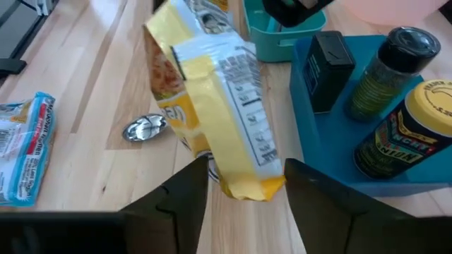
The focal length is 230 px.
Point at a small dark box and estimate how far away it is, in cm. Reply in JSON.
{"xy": [328, 67], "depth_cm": 23.4}
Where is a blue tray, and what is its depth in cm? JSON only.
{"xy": [332, 134], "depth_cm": 28.3}
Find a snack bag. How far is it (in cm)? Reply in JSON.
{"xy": [27, 118], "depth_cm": 26.2}
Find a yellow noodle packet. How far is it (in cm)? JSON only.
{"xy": [205, 75], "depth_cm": 8.9}
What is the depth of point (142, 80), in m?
0.340
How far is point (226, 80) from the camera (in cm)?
8.9
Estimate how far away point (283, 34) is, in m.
0.295
